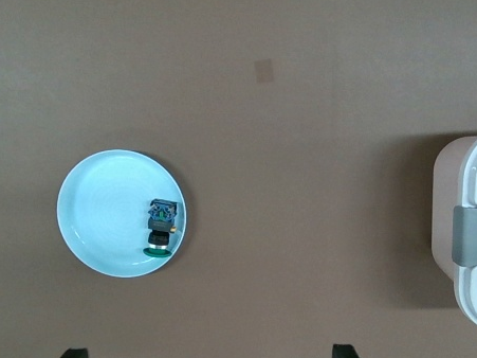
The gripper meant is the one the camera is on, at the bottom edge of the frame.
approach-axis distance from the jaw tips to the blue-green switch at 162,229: 404 mm.
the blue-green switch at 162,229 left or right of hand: Left.
